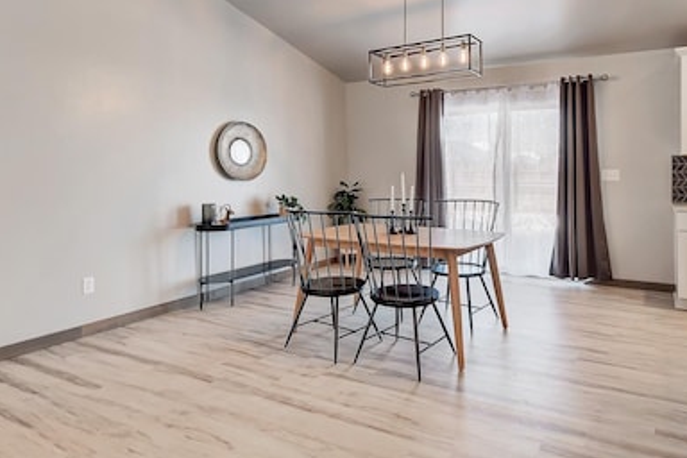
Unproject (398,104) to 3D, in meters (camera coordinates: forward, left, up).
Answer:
(5.72, -0.70, 1.56)

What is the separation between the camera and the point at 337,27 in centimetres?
468

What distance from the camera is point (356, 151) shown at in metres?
6.22

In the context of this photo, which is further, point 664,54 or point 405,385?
point 664,54

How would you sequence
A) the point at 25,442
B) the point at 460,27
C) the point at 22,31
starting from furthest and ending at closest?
the point at 460,27 > the point at 22,31 > the point at 25,442

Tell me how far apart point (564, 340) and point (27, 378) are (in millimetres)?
3264

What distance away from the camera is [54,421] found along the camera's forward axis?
2.67 meters

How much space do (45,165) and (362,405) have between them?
104 inches

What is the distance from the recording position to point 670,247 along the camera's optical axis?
4.08 meters

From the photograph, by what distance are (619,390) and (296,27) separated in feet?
14.1

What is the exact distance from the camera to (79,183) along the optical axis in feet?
12.2

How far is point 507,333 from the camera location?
3.38 m

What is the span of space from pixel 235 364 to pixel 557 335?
214 centimetres

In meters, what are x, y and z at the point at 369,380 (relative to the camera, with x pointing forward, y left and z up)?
(2.86, -0.18, -0.84)

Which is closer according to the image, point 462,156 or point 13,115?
point 13,115

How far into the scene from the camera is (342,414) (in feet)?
8.20

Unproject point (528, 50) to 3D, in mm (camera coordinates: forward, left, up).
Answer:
(4393, -1880, 1806)

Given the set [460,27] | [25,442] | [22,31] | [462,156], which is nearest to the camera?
[25,442]

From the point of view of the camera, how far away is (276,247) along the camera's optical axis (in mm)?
5431

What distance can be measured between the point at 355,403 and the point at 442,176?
3300 millimetres

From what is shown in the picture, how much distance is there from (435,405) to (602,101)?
3463mm

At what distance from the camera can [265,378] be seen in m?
2.99

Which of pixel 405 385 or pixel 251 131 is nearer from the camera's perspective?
pixel 405 385
